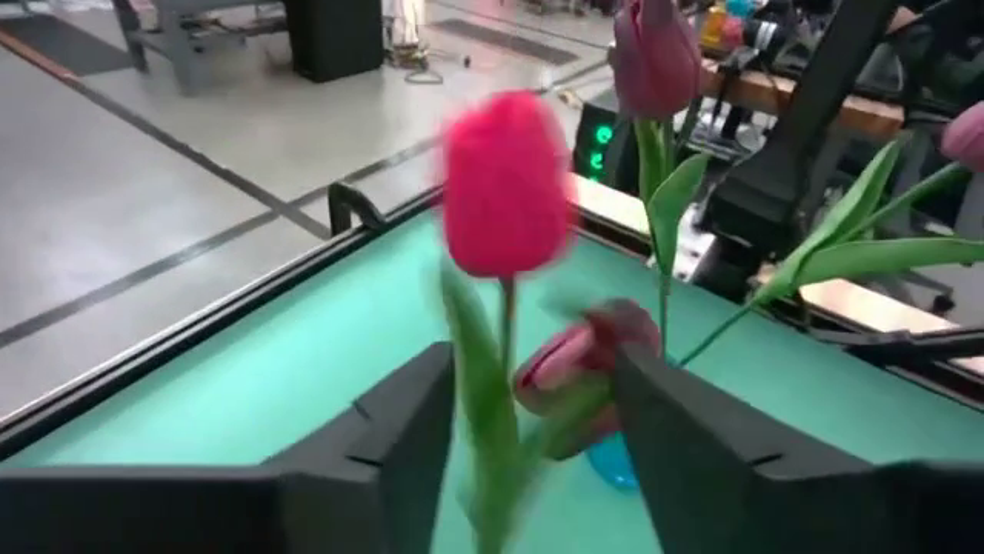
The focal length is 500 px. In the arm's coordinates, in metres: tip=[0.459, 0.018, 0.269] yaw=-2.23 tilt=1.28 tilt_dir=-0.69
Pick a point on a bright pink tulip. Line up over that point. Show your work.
Bright pink tulip: at (505, 183)
Spot straight below the gripper: below the image
Error right in the image ≈ -0.010 m
Error up in the image ≈ 0.034 m
Image right, in the arm's axes = (cos(yaw), sin(yaw)) = (cos(-2.23), sin(-2.23)) = (-0.612, -0.790)
Image up, in the arm's axes = (-sin(yaw), cos(yaw)) = (0.790, -0.612)
Move = error right * image right + error up * image up = -0.010 * (-0.612, -0.790) + 0.034 * (0.790, -0.612) = (0.033, -0.013) m
New position = tip + move = (0.459, 0.018) + (0.033, -0.013) = (0.492, 0.005) m
Length of the move = sqrt(0.033^2 + (-0.013)^2) = 0.035 m
Lined up before the move (within 0.02 m)? 0.035 >= 0.02, so no
